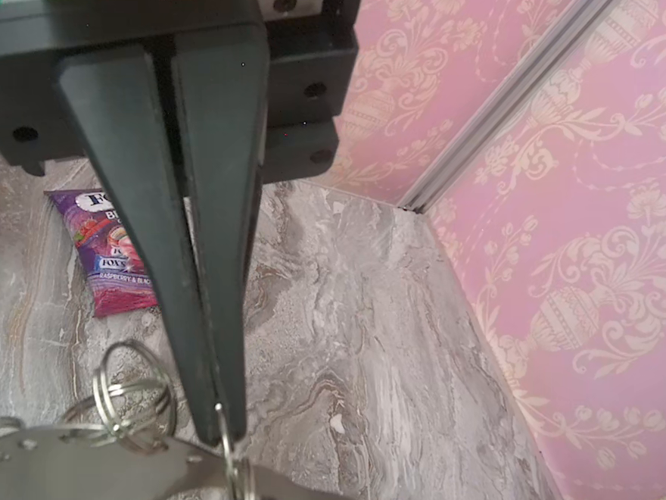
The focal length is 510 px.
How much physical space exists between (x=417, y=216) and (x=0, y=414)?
0.749 metres

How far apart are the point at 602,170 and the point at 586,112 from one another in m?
0.090

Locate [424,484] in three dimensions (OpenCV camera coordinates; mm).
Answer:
(95, 243, 598)

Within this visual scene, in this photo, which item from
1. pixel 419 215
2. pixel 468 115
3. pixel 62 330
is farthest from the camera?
pixel 419 215

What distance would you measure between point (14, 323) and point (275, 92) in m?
0.413

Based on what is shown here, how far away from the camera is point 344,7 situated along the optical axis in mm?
131

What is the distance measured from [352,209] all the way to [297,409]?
386 millimetres

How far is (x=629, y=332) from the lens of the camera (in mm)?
713

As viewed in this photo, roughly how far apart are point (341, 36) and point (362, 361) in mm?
557

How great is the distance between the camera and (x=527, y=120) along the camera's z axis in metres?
0.886

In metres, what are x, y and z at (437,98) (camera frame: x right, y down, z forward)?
(0.163, -0.234, 0.871)

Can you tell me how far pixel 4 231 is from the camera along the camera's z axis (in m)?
0.475

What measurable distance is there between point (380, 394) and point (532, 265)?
0.340m

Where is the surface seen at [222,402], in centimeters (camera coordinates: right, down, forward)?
(-2.3, 2.9, 10.4)

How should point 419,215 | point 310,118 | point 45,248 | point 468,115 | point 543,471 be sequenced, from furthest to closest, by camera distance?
point 419,215, point 468,115, point 543,471, point 45,248, point 310,118

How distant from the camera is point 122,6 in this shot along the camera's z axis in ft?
0.335

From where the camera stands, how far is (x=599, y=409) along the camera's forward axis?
72.6 centimetres

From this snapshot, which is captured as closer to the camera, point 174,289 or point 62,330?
point 174,289

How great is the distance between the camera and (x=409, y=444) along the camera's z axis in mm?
625

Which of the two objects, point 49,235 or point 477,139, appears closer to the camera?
point 49,235

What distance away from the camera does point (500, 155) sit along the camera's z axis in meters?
0.919

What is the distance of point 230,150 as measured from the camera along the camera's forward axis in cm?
10.4

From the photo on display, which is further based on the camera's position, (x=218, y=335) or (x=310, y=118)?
(x=310, y=118)
